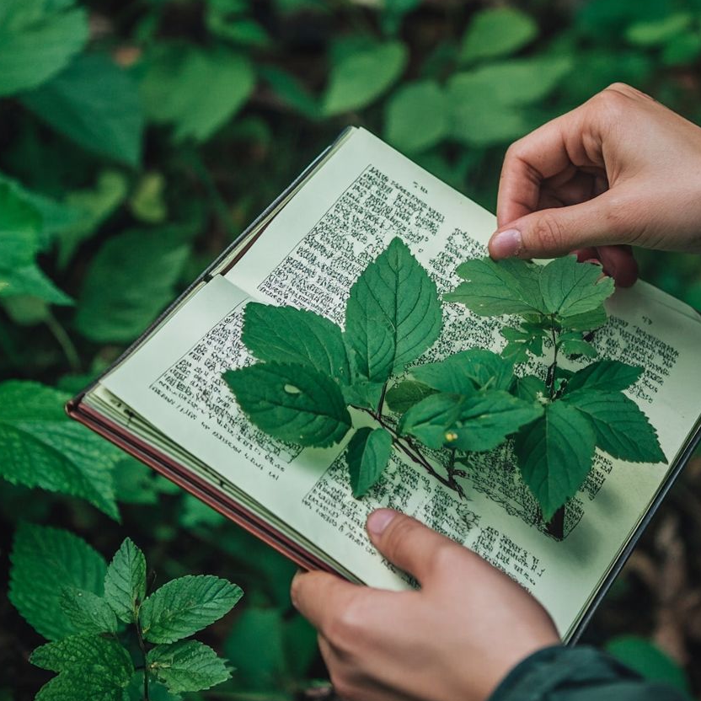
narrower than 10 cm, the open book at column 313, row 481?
No.
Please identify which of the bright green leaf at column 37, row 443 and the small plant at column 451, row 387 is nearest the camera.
The small plant.
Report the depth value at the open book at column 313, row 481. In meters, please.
0.387 m.
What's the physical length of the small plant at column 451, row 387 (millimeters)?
163 mm.
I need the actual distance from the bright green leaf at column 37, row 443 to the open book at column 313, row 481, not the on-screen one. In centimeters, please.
14.0 cm.
